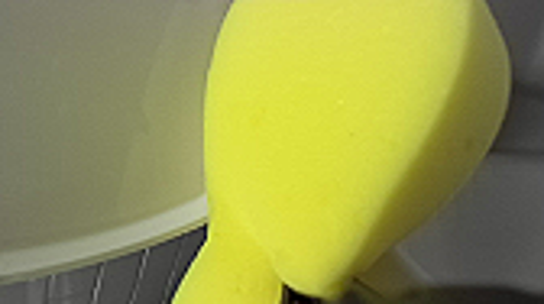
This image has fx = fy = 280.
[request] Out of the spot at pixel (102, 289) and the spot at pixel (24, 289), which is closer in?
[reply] the spot at pixel (24, 289)
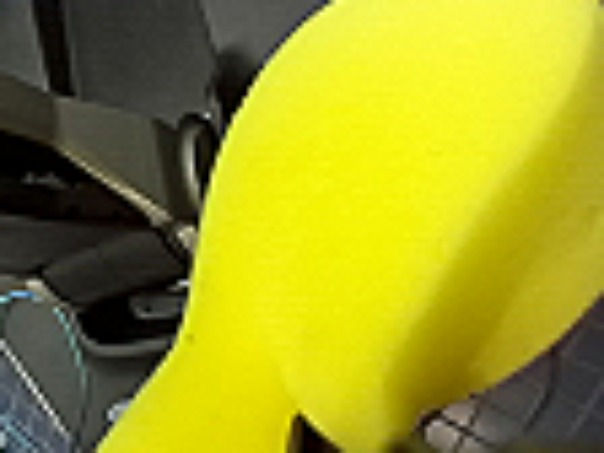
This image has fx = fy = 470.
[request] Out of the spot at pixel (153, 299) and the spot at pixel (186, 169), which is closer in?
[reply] the spot at pixel (186, 169)
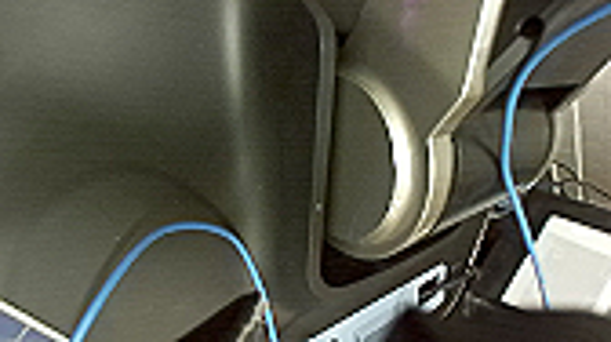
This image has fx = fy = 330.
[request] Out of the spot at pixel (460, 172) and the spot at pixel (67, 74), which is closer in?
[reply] the spot at pixel (67, 74)
